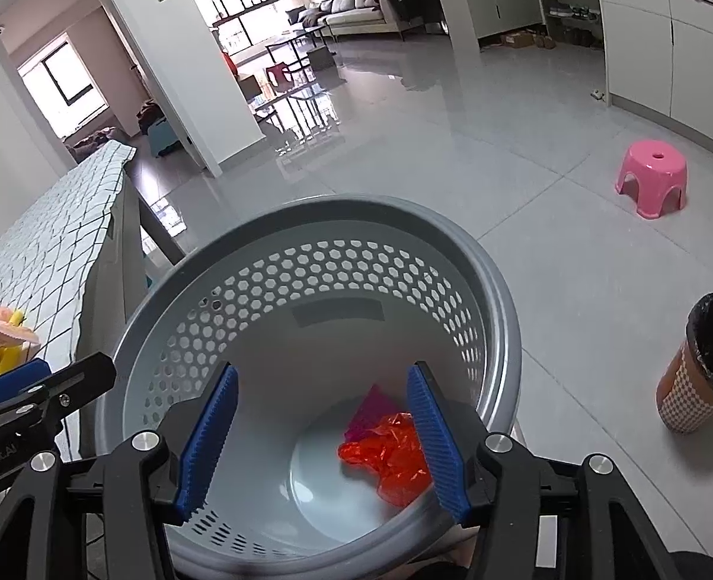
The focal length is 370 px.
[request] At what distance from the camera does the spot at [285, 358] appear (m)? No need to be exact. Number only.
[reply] 0.35
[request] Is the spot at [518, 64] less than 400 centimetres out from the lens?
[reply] Yes.
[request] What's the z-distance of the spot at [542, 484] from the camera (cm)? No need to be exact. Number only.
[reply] 7
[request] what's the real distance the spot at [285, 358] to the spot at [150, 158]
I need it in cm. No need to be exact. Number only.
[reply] 400
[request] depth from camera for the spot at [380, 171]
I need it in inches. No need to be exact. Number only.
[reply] 65
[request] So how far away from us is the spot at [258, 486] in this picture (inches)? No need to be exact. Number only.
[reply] 12
